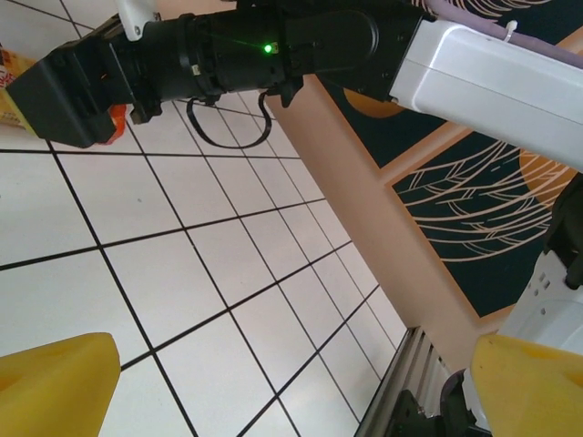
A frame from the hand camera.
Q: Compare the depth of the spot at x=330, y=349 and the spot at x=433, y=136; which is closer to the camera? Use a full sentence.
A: Comparing the spot at x=330, y=349 and the spot at x=433, y=136, the smaller distance from the camera belongs to the spot at x=330, y=349.
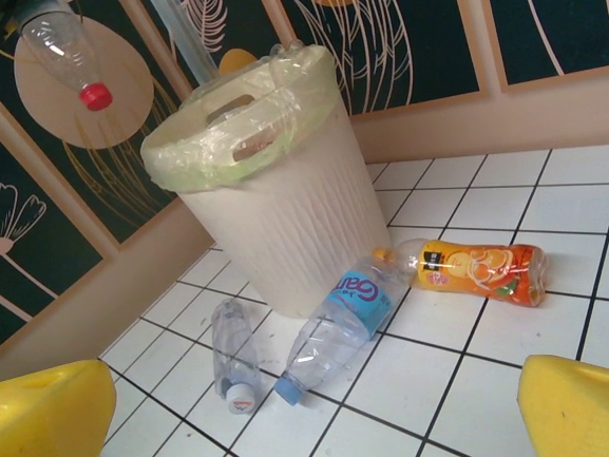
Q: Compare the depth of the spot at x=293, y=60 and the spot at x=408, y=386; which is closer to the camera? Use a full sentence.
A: Comparing the spot at x=293, y=60 and the spot at x=408, y=386, the smaller distance from the camera belongs to the spot at x=408, y=386.
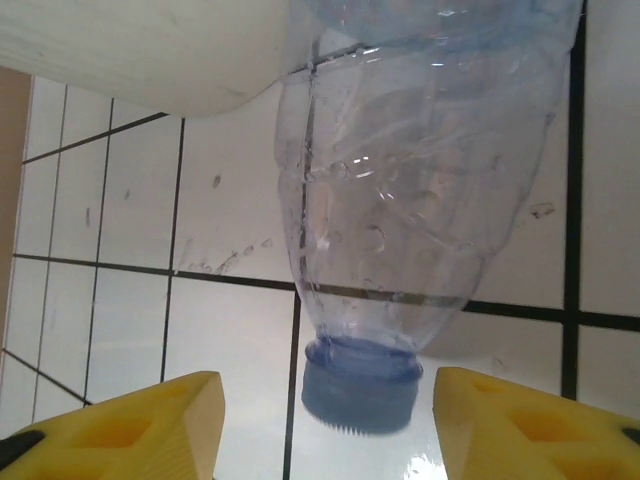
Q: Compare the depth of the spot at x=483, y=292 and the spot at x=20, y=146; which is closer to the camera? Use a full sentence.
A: Comparing the spot at x=483, y=292 and the spot at x=20, y=146, the smaller distance from the camera belongs to the spot at x=483, y=292.
